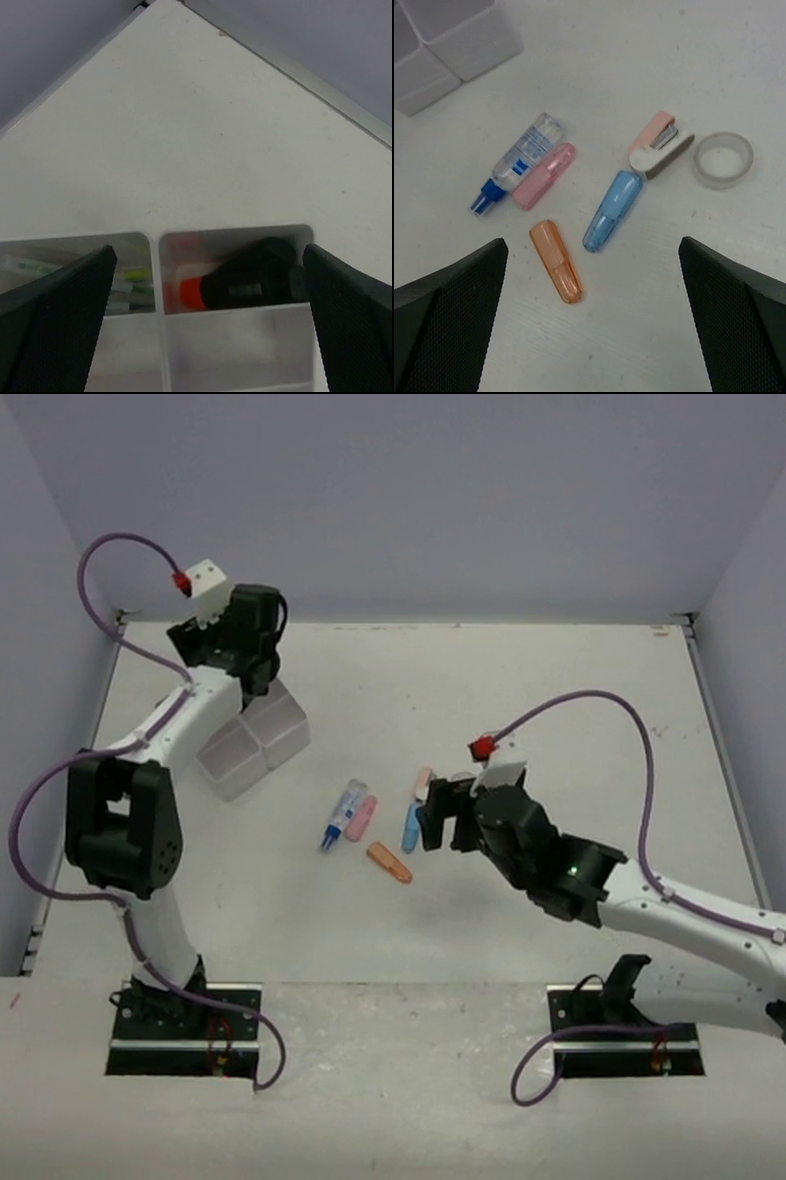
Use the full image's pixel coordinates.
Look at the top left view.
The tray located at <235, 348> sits 188 mm from the gripper's fingertips.
